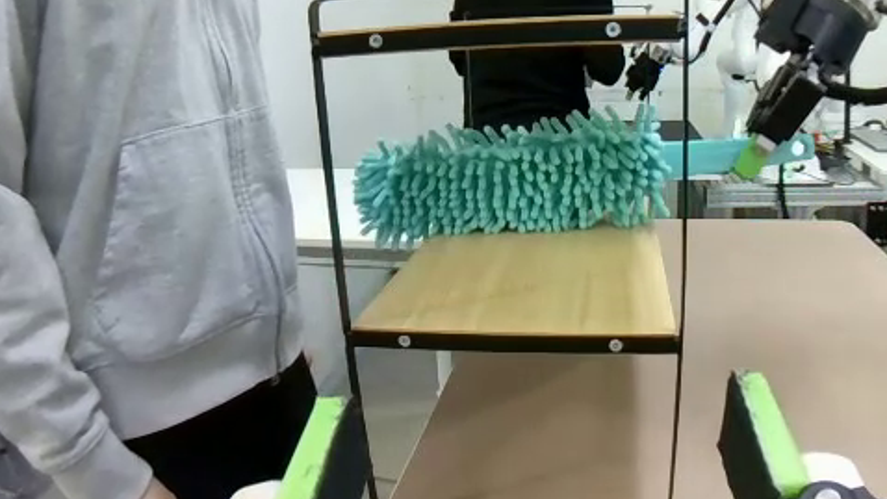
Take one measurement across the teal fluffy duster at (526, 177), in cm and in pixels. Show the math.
True size ≈ 28.3 cm
Edge pixels: (357, 196), (667, 163)
Size in the image = √((667 − 357)² + (196 − 163)²) = 312 px
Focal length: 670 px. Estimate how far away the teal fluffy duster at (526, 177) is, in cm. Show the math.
Depth = focal length × true size / size in the image = 670 × 28.3 / 312 = 60.8 cm
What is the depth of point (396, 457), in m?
1.788
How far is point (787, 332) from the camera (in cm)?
70.1
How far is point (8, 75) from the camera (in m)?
0.372
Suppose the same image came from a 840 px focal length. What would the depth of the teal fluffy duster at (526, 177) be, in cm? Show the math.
Depth = focal length × true size / size in the image = 840 × 28.3 / 312 = 76.2 cm
